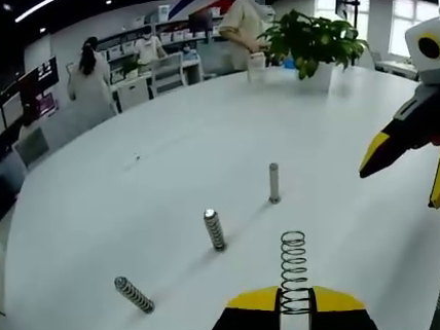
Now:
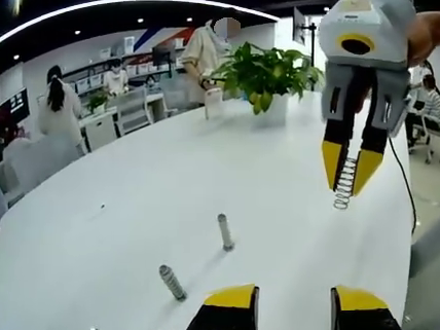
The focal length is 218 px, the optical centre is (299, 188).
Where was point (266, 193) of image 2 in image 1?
[313, 153]
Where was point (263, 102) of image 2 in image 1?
[309, 68]
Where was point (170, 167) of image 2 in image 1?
[212, 123]
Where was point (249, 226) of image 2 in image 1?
[296, 181]
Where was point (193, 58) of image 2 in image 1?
[232, 27]
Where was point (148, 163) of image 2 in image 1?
[188, 120]
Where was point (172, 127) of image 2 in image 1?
[211, 89]
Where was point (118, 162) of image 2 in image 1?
[156, 119]
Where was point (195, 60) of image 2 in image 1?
[235, 28]
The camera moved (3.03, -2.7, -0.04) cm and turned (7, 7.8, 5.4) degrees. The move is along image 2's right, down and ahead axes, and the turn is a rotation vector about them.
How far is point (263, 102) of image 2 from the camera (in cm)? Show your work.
Same point in image 1: (309, 68)
Lens distortion: too large to triangulate
Depth ≈ 72.9 cm
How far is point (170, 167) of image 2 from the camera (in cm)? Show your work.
Same point in image 1: (212, 123)
Lens distortion: too large to triangulate
Depth ≈ 51.3 cm
